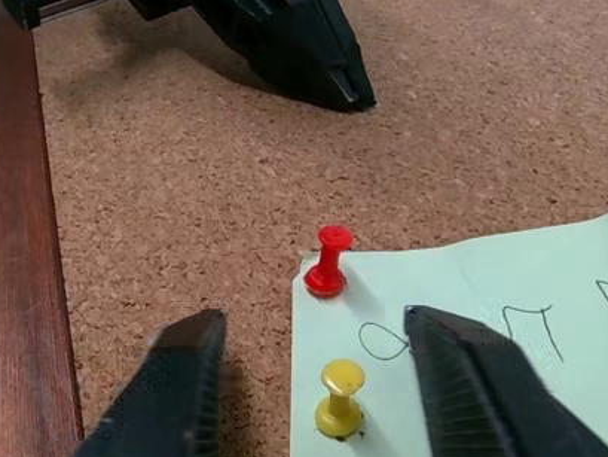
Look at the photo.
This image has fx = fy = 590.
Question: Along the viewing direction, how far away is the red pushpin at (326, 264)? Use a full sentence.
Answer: The depth of the red pushpin at (326, 264) is 115 mm.

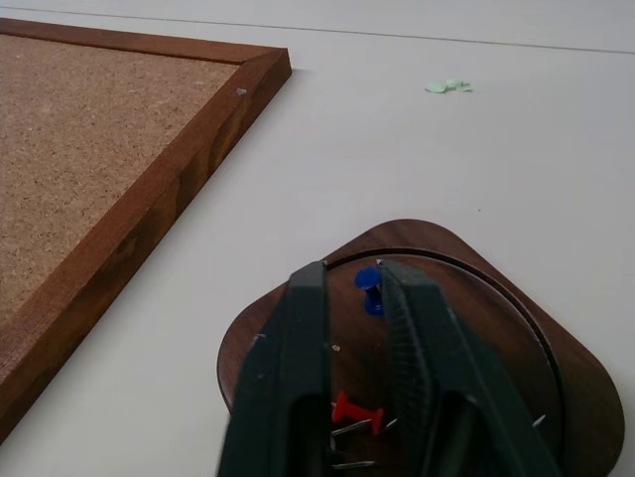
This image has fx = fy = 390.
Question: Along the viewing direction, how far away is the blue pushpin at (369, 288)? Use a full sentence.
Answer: The depth of the blue pushpin at (369, 288) is 107 mm.

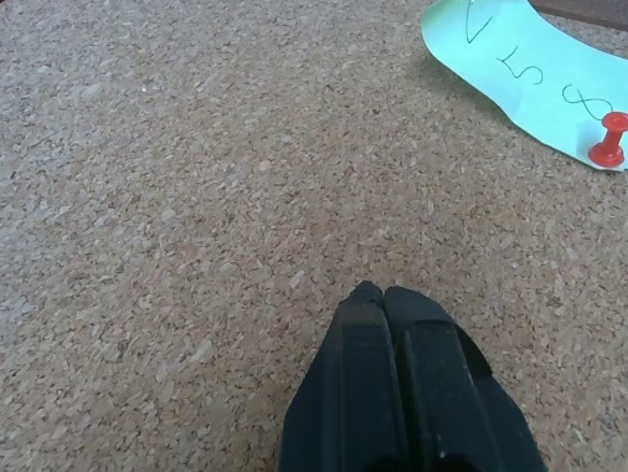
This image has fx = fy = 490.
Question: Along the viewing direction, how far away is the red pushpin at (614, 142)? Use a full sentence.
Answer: The depth of the red pushpin at (614, 142) is 120 mm.

